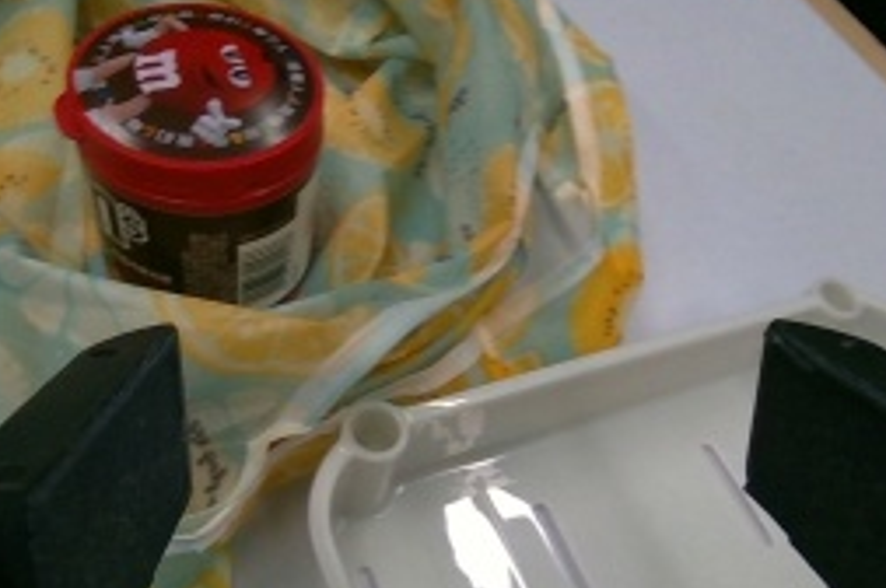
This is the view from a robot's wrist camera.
Which side edge of the image, left or right, would the lid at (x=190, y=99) reach if pushed sideways along the longest route out?
Options: right | left
right
If the lid must leave the photo by the nearest side, which way does it travel, right or left?
Options: left | right
left
